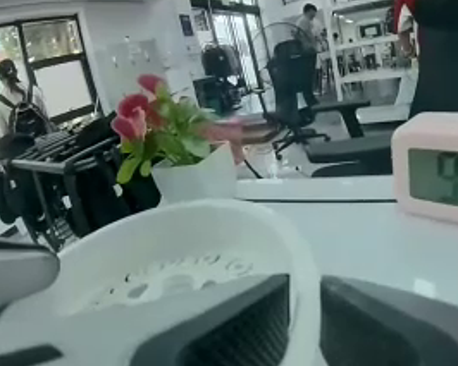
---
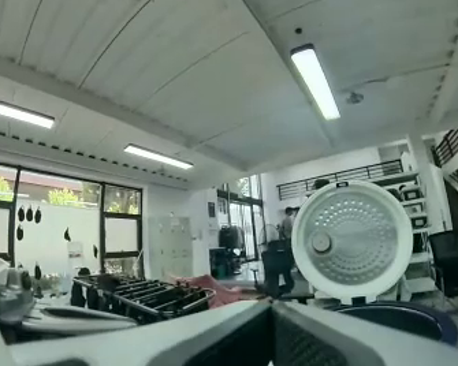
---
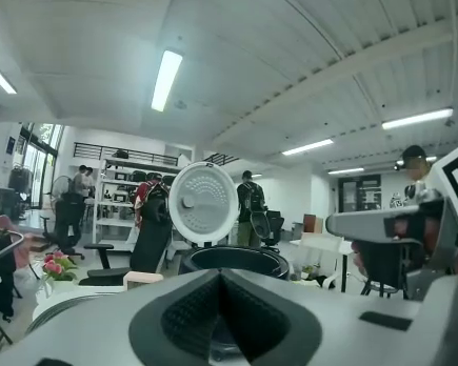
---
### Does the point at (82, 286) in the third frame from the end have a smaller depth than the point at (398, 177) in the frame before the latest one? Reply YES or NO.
YES

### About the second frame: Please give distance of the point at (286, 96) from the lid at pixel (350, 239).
240.4 cm

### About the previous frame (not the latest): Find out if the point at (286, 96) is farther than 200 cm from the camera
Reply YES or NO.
YES

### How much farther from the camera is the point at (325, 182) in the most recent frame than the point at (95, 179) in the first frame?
486.0 cm

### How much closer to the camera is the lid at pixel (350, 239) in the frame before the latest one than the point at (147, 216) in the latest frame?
76.4 cm

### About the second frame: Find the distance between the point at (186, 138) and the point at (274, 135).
141.7 cm

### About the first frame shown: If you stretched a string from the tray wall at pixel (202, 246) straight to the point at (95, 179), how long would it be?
51.5 cm

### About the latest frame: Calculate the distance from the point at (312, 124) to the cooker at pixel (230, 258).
350.6 cm

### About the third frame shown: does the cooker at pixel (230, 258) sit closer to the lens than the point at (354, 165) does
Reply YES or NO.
YES

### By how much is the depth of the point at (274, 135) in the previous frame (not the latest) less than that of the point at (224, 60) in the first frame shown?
117.5 cm

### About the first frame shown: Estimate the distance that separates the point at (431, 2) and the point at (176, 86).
424.3 cm

